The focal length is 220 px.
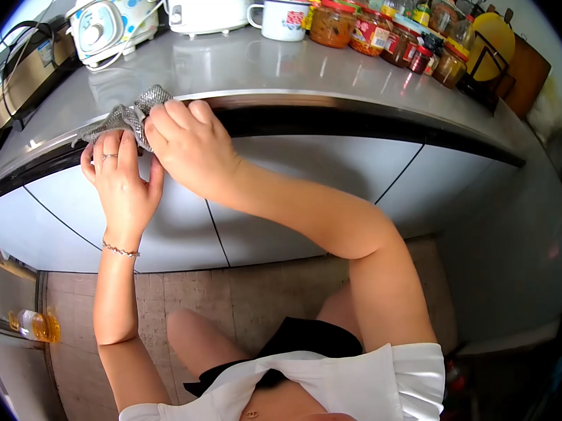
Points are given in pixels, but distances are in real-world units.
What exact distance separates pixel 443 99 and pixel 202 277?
1.149m

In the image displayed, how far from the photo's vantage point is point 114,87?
313 millimetres

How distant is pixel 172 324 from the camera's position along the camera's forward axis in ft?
1.617

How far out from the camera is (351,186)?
395mm

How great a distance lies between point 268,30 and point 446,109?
0.644 metres

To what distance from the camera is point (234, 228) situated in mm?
737

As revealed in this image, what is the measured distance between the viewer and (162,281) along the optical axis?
812mm

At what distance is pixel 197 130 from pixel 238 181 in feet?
0.210

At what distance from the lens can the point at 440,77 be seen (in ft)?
1.363

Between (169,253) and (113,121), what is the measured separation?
0.586 meters

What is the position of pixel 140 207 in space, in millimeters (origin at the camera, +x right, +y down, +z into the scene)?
(-148, -4, 194)

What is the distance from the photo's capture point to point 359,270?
0.816 ft

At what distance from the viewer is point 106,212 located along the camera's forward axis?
0.600 feet

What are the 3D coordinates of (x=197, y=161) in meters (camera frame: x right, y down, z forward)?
(-0.077, -0.045, 0.186)

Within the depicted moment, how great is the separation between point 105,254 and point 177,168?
140 mm

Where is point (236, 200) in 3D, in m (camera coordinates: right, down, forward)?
(-0.045, -0.010, 0.217)

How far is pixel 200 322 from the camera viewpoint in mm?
522

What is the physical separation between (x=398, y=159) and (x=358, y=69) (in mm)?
229
